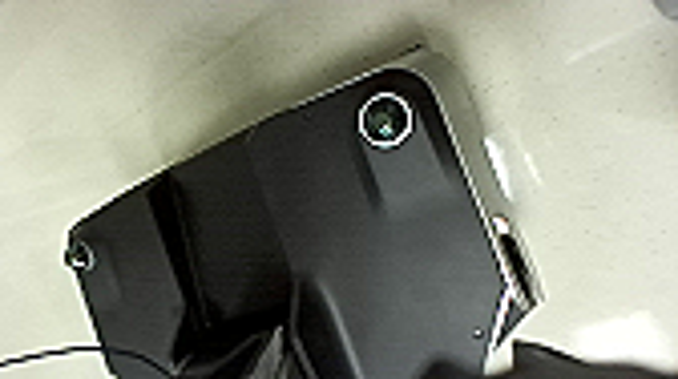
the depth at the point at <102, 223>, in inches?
That's 22.4 inches.
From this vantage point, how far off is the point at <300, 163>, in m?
It's roughly 0.419 metres from the lens.
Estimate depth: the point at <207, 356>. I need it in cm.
Looks like 45.7 centimetres.
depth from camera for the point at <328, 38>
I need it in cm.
Maybe 66.2 centimetres.
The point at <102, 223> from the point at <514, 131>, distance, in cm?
They're about 66.6 centimetres apart.
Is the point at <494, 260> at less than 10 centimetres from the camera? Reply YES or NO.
NO
